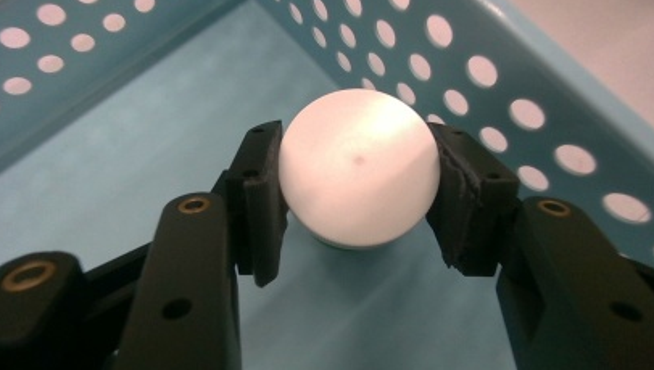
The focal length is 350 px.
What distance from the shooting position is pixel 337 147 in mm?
93

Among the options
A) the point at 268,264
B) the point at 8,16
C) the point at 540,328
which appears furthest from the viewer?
the point at 8,16

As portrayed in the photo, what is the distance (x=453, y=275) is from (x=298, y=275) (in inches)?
2.43

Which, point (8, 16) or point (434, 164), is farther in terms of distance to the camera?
point (8, 16)

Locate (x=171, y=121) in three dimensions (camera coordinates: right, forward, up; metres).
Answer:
(-0.069, 0.155, 0.028)

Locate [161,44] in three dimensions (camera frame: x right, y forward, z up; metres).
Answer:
(-0.077, 0.163, 0.066)

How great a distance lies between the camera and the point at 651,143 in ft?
0.221

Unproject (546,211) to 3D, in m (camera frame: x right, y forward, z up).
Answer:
(0.047, 0.074, -0.006)

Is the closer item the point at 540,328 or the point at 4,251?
the point at 540,328

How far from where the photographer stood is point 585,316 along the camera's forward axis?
0.050m

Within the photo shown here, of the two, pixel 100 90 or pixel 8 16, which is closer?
pixel 8 16

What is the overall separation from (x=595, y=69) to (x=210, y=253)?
192 millimetres

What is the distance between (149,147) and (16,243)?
0.065 meters

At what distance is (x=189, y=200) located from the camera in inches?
3.13

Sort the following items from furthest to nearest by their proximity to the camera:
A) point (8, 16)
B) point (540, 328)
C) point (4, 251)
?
point (4, 251) → point (8, 16) → point (540, 328)

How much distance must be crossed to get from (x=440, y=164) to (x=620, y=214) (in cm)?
4.3

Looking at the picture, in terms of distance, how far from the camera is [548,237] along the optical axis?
6.6 cm

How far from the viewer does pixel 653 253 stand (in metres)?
0.080

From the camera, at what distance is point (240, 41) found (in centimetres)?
16.4

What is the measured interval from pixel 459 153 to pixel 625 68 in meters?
0.140

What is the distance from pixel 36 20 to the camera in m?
0.127

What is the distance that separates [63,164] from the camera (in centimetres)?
15.3

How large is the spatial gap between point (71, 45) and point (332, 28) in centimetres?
10.5
